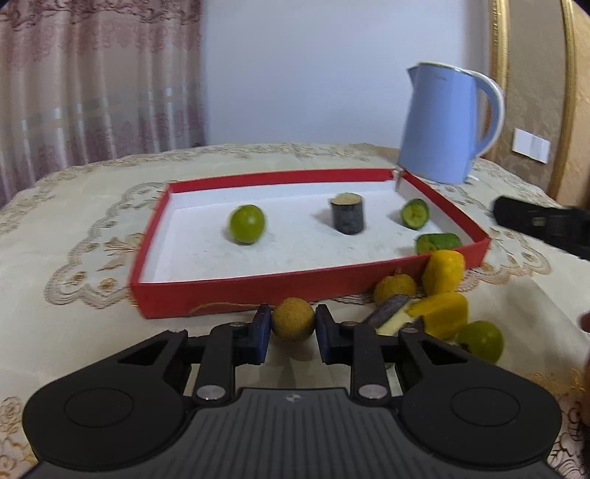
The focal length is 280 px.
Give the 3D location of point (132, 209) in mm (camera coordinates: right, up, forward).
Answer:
(-219, 49, 330)

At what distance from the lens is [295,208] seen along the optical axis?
1.066 feet

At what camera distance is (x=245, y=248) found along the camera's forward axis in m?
0.254

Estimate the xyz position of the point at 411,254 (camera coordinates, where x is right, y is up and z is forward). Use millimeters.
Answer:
(118, -9, 256)

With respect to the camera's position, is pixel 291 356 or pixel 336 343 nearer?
pixel 336 343

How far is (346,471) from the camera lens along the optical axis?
0.038 meters

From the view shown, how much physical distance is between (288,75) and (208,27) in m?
0.485

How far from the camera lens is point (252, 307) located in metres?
0.187

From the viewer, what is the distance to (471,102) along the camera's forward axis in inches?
15.33

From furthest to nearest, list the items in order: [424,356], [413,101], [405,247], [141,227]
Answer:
1. [413,101]
2. [141,227]
3. [405,247]
4. [424,356]

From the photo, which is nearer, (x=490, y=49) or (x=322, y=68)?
(x=490, y=49)

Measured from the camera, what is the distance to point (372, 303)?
0.201 m

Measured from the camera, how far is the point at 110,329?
164mm

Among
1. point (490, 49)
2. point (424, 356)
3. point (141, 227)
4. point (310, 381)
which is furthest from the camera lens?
point (490, 49)

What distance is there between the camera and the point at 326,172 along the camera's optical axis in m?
0.352

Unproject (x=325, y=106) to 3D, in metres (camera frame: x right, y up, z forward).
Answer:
(0.146, 0.614, 1.110)

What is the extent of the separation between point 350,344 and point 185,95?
54.36 inches

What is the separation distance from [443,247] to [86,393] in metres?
0.251

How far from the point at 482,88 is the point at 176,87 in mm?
1207

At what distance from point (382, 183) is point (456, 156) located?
8.25 inches

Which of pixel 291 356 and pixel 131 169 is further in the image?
pixel 131 169

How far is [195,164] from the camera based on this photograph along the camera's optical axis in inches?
18.92

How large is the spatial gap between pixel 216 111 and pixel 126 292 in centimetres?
124.6
